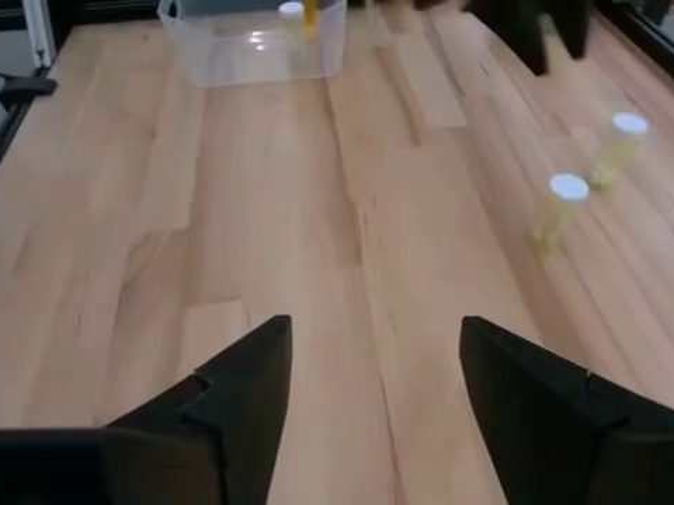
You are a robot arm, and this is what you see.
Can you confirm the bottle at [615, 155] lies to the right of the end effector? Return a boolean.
true
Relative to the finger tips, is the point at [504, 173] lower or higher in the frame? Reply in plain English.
In the frame, the point at [504, 173] appears higher than the finger tips.
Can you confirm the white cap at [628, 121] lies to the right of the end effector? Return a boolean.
true
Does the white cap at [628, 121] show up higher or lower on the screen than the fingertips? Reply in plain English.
In the photo, the white cap at [628, 121] appears higher than the fingertips.
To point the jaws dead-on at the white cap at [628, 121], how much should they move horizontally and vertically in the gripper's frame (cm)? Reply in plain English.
It's 22.0 cm right and 3.0 cm up in the gripper's frame.
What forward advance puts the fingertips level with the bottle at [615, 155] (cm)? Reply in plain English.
Estimated 28.7 cm.
